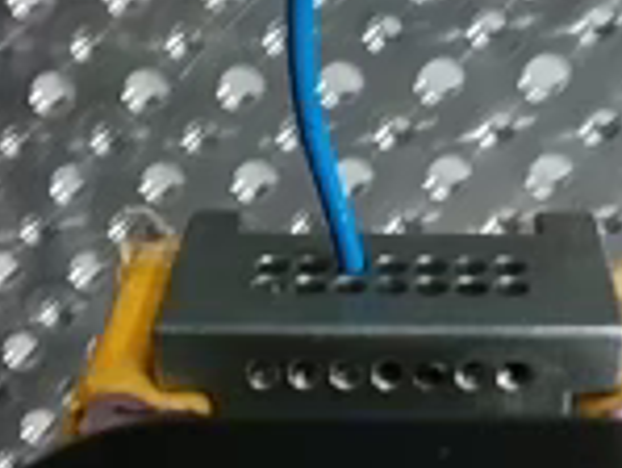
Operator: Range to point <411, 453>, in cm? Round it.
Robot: 8 cm.
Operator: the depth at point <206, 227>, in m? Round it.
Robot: 0.13 m.
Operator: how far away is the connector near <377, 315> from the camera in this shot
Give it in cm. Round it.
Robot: 11 cm.
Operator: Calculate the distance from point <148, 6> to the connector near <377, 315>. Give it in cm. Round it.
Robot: 15 cm.
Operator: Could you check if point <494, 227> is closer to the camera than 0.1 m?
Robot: No.
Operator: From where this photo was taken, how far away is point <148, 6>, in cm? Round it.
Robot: 25 cm.
